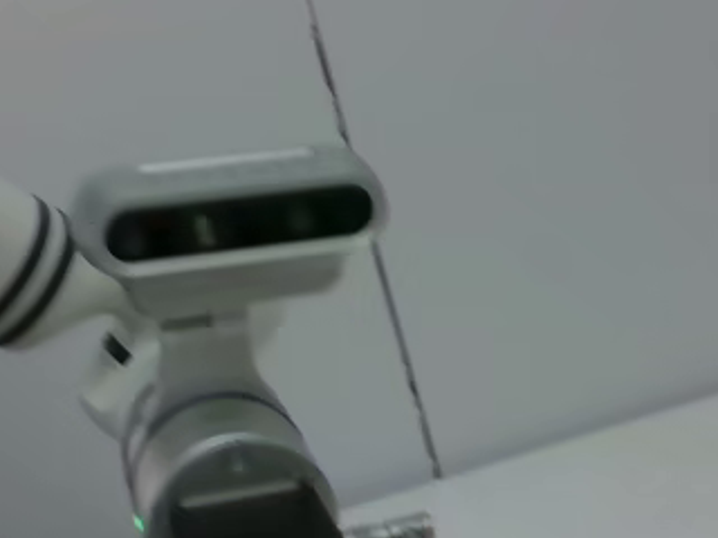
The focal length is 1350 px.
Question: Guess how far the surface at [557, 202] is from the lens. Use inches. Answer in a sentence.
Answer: Its depth is about 34.0 inches.

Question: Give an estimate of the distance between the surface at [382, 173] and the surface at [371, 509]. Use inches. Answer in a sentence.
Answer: I get 8.2 inches.

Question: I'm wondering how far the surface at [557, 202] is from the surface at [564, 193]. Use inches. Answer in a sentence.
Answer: That's roughly 0.3 inches.

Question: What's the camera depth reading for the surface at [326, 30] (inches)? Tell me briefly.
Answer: About 32.8 inches from the camera.

